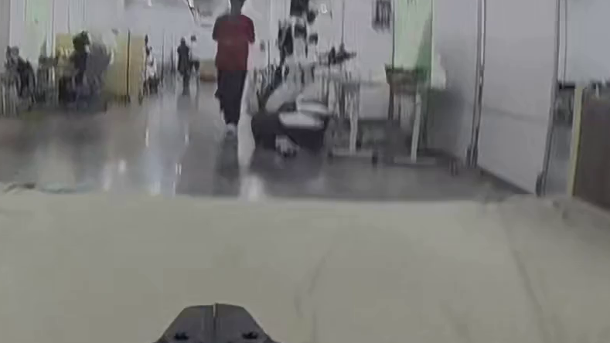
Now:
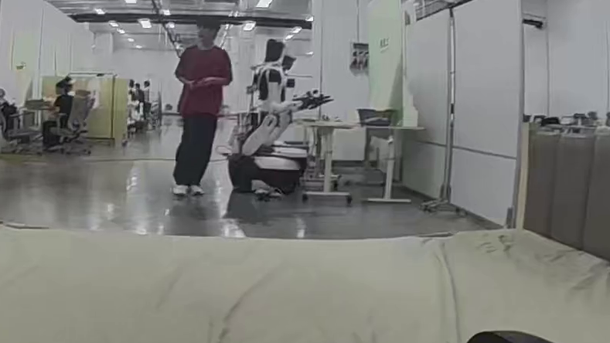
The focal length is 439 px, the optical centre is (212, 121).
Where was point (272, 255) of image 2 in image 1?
[333, 223]
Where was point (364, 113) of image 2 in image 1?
[391, 72]
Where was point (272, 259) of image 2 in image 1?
[334, 228]
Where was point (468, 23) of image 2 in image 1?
out of view
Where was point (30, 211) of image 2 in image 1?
[47, 170]
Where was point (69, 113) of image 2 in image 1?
[84, 69]
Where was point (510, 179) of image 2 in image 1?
[541, 144]
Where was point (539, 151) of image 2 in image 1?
[593, 120]
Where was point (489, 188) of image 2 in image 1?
[518, 152]
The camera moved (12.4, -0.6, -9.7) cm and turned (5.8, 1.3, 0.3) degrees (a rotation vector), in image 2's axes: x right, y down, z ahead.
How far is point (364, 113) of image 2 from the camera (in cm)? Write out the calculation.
In image 1: (391, 72)
Lens distortion: too large to triangulate
Depth by eye ~ 401.5 cm
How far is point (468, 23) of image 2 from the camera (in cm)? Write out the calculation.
In image 1: out of view, so can't triangulate
Depth by eye ~ 319.1 cm
